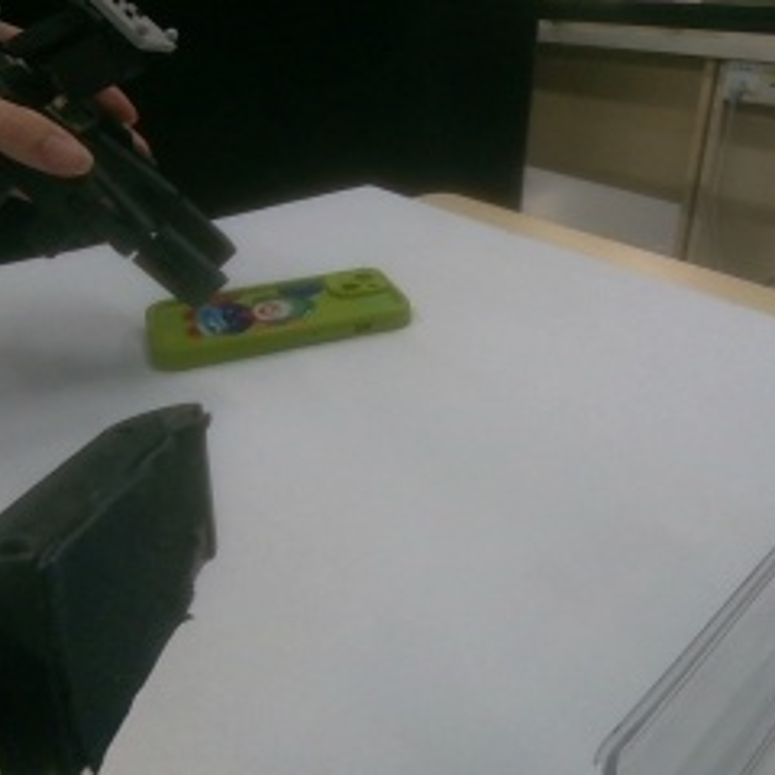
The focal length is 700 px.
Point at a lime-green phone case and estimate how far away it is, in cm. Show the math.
Location: (279, 314)
Edges: (150, 339), (401, 295)
Apparent size = √((401 − 150)² + (339 − 295)²) = 255 px
Real size ≈ 14.6 cm
Depth = focal length × real size / apparent size = 700 × 14.6 / 255 = 40.1 cm
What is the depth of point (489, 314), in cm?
44.1
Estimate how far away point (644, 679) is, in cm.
21.2
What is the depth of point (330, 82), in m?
1.167
